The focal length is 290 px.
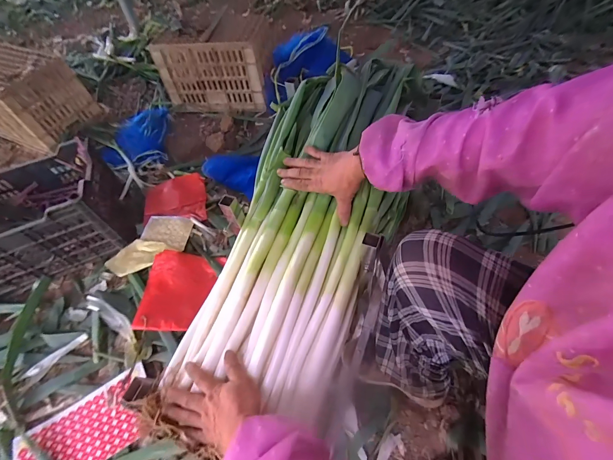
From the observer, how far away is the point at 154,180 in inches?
45.87

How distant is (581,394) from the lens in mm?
179

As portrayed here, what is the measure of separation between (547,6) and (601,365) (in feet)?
8.017

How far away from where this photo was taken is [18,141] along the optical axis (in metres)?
1.412

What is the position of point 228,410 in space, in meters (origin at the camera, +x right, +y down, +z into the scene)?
(-0.107, 0.247, 0.397)

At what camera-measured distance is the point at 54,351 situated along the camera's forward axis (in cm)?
80.2

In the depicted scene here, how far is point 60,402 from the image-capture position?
0.732 m

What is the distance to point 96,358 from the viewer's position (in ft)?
2.561

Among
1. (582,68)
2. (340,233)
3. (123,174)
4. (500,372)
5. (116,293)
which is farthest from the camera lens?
(582,68)

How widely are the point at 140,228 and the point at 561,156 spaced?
1.086 m

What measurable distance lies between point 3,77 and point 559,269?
1867mm

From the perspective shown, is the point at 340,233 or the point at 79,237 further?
the point at 79,237

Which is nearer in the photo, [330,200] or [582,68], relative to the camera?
[330,200]

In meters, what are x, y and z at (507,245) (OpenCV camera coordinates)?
(0.641, 0.050, 0.925)

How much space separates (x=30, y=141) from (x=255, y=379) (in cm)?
163.8

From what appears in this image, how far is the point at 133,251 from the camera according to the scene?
930 millimetres

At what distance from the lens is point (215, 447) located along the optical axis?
39.2cm

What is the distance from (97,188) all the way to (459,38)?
83.96 inches

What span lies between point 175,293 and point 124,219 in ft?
1.046

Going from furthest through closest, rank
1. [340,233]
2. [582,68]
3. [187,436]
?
1. [582,68]
2. [340,233]
3. [187,436]

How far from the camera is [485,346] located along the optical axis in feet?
1.249

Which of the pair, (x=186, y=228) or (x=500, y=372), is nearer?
(x=500, y=372)

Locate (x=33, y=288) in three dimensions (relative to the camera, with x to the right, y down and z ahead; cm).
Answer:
(-86.7, 18.4, 92.0)
